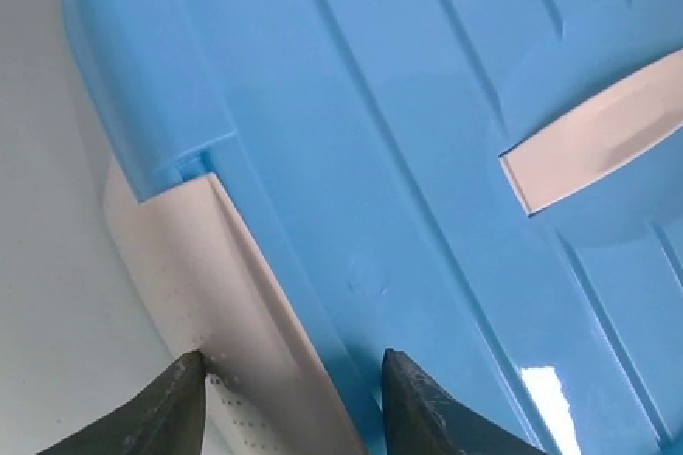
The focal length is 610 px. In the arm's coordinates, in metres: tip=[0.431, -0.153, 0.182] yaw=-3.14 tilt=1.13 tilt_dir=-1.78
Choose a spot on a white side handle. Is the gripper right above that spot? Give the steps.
White side handle: at (643, 109)
Going straight down, the gripper lands at: (294, 365)
Error right in the picture ≈ 0.125 m
Error up in the picture ≈ 0.090 m
Picture right, in the arm's axes = (cos(yaw), sin(yaw)) = (cos(-3.14), sin(-3.14)) = (-1.000, -0.002)
Picture up, in the arm's axes = (-sin(yaw), cos(yaw)) = (0.002, -1.000)
Move = error right × picture right + error up × picture up = 0.125 × (-1.000, -0.002) + 0.090 × (0.002, -1.000) = (-0.125, -0.090) m
Goal = tip + move = (0.431, -0.153) + (-0.125, -0.090) = (0.306, -0.243) m
Length of the move = √((-0.125)² + (-0.090)²) = 0.154 m
Lined up (within 0.02 m)? 0.154 ≥ 0.02, so no
